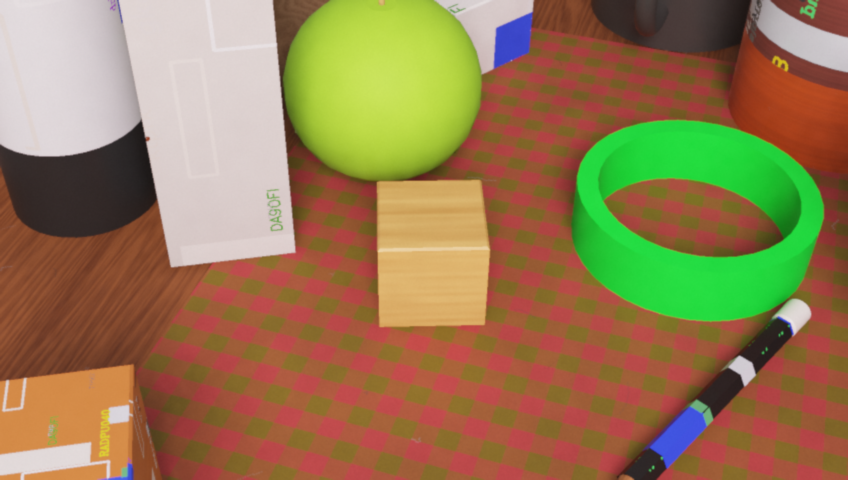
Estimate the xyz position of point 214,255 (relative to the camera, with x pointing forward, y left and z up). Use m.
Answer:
(0.409, 0.079, -0.006)

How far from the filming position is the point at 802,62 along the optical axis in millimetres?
436

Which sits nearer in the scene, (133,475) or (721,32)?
(133,475)

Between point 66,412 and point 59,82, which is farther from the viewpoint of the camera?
point 59,82

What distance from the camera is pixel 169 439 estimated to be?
349 mm

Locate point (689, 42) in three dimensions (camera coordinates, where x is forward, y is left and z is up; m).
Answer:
(0.526, -0.129, 0.096)

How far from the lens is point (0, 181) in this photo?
0.449 meters

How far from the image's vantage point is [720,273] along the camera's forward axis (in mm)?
376

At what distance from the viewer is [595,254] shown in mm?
402

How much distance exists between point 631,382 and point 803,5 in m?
0.170

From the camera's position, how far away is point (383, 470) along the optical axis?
1.117 feet

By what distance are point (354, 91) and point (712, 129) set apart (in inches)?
5.86

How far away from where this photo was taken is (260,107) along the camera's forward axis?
1.213 ft

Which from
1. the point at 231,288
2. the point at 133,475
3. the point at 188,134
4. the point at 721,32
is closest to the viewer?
the point at 133,475

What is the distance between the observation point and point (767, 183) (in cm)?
43.2

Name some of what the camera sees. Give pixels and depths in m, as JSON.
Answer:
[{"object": "block", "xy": [432, 253], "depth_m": 0.364}]

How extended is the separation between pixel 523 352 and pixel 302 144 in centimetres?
15.0

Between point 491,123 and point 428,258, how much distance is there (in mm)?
134
